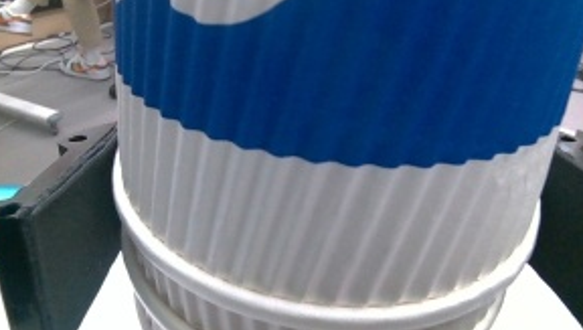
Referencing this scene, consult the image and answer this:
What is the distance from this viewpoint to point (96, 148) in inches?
3.19

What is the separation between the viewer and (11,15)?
6.154ft

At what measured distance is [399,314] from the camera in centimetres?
5.0

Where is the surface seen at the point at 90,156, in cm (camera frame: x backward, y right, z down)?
(-7.8, -3.7, -0.1)

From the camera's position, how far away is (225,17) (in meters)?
0.039

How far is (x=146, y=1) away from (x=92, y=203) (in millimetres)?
47

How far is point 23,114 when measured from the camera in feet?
5.303

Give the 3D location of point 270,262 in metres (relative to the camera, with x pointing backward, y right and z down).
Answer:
(-0.048, -0.002, 0.010)

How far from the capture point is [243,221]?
0.047 metres

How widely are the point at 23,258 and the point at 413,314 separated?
0.054m

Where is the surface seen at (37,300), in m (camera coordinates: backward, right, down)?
(-0.065, -0.038, 0.020)

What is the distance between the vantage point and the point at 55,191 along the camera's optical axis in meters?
0.068

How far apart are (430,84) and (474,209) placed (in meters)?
0.016

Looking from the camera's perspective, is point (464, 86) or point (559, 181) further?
point (559, 181)

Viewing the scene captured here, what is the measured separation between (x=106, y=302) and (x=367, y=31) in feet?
1.010

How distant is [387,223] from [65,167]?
0.058 meters

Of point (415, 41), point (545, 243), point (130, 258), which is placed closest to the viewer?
point (415, 41)

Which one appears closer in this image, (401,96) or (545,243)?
(401,96)

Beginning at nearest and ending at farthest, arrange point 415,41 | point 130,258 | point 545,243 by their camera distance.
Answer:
1. point 415,41
2. point 130,258
3. point 545,243

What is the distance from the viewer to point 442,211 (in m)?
0.045

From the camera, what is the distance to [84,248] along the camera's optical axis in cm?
7.6

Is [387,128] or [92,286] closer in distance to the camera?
[387,128]
